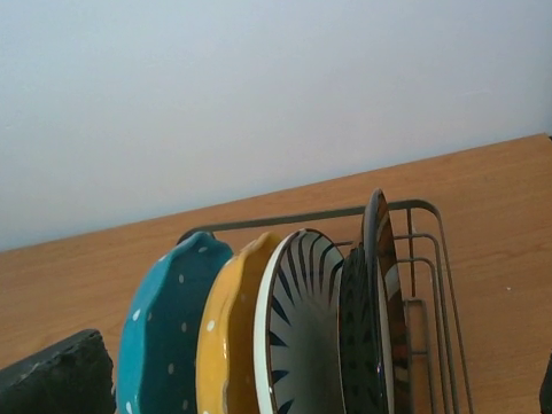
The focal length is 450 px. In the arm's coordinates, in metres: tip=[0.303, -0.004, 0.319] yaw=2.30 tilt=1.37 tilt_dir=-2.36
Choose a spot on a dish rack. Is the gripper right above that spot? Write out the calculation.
Dish rack: at (442, 405)
Spot straight below the gripper: below the picture
Error right in the picture ≈ 0.029 m
Error up in the picture ≈ 0.130 m
Picture right, in the arm's axes = (cos(yaw), sin(yaw)) = (cos(2.30), sin(2.30)) = (-0.666, 0.746)
Picture up, in the arm's axes = (-sin(yaw), cos(yaw)) = (-0.746, -0.666)
Move = error right × picture right + error up × picture up = 0.029 × (-0.666, 0.746) + 0.130 × (-0.746, -0.666) = (-0.116, -0.065) m
New position = tip + move = (0.303, -0.004) + (-0.116, -0.065) = (0.187, -0.069) m
Distance to move = √((-0.116)² + (-0.065)²) = 0.133 m
Lined up (within 0.02 m)? 0.133 ≥ 0.02, so no
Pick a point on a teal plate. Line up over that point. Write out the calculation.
Teal plate: at (156, 361)
Spot straight below the gripper: below the picture
Error right in the picture ≈ -0.141 m
Error up in the picture ≈ 0.095 m
Picture right, in the arm's axes = (cos(yaw), sin(yaw)) = (cos(2.30), sin(2.30)) = (-0.666, 0.746)
Picture up, in the arm's axes = (-sin(yaw), cos(yaw)) = (-0.746, -0.666)
Move = error right × picture right + error up × picture up = -0.141 × (-0.666, 0.746) + 0.095 × (-0.746, -0.666) = (0.023, -0.168) m
New position = tip + move = (0.303, -0.004) + (0.023, -0.168) = (0.326, -0.172) m
Distance to move = √(0.023² + (-0.168)²) = 0.170 m
Lined up before the move (within 0.02 m)? 0.170 ≥ 0.02, so no
